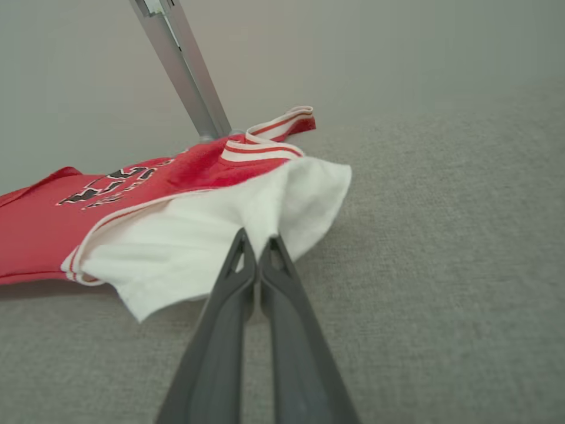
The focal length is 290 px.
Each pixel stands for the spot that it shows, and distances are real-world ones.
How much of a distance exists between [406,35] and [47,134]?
74.2 cm

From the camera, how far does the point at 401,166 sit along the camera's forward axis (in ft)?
0.641

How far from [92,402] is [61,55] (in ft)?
2.018

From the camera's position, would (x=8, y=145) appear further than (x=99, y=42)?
Yes

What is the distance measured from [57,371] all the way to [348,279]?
6.19 inches

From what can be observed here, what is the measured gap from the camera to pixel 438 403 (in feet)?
0.335

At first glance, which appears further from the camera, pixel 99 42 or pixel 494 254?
pixel 99 42

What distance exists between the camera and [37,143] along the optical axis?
0.613m

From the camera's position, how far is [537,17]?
1.444ft

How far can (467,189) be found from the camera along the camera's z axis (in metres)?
0.168

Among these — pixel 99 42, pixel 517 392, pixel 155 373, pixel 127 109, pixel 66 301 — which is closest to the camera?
pixel 517 392

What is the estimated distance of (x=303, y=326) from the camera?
0.212 feet

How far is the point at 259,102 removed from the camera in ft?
1.768

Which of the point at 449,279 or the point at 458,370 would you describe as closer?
the point at 458,370

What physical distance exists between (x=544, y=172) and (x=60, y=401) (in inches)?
10.66

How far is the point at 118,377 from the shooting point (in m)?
0.128

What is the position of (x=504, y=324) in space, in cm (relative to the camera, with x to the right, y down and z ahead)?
(8.2, 4.2, 11.6)

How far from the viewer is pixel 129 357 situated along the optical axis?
0.135 m

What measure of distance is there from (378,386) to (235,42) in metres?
0.506

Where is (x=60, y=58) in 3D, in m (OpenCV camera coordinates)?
(-0.412, -0.288, 0.487)

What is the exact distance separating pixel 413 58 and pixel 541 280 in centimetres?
46.2

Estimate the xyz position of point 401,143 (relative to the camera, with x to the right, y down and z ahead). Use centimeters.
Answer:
(8.3, -4.8, 21.6)

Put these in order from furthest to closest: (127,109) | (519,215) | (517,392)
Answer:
(127,109)
(519,215)
(517,392)
